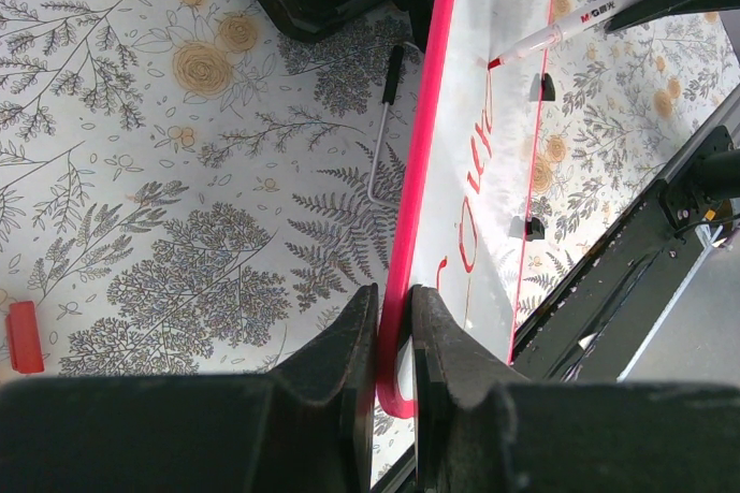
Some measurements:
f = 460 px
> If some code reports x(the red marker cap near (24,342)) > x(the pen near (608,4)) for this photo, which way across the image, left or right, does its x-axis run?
left
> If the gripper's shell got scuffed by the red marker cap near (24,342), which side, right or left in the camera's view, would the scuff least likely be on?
right
